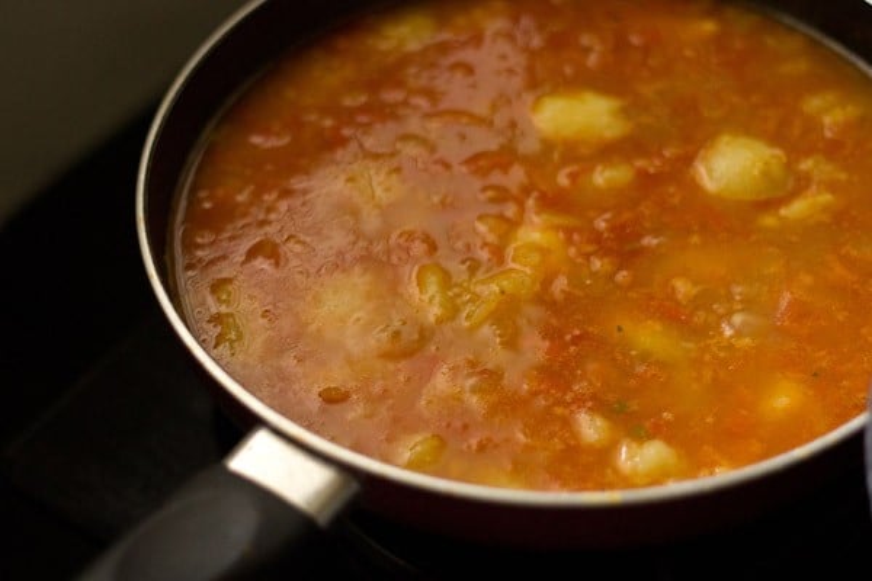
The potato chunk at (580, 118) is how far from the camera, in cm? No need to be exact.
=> 58
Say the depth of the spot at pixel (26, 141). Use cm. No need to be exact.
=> 62
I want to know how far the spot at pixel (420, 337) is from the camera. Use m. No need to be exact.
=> 0.52
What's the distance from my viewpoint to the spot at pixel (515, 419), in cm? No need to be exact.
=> 51
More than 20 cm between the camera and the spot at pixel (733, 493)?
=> Yes
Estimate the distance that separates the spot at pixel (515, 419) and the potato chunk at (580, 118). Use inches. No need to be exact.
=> 5
